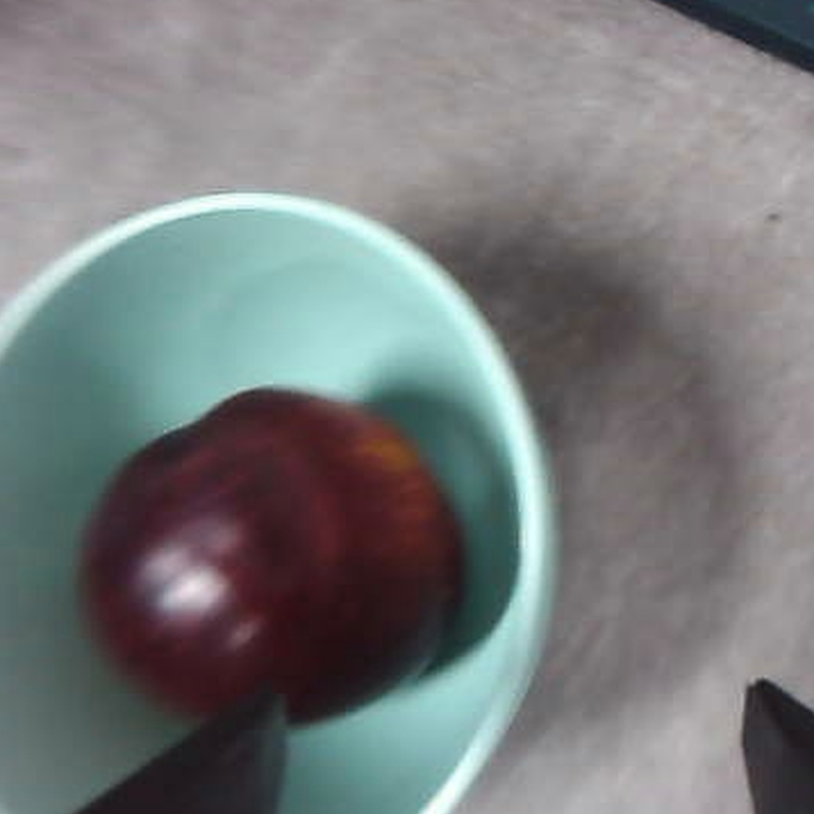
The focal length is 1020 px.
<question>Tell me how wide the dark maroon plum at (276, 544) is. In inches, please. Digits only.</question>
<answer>2.4</answer>
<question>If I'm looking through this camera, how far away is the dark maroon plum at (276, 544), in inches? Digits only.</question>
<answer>6.4</answer>
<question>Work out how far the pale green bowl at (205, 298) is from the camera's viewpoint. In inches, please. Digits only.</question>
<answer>7.5</answer>
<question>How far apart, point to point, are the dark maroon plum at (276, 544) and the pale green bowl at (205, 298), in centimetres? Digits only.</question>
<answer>5.6</answer>
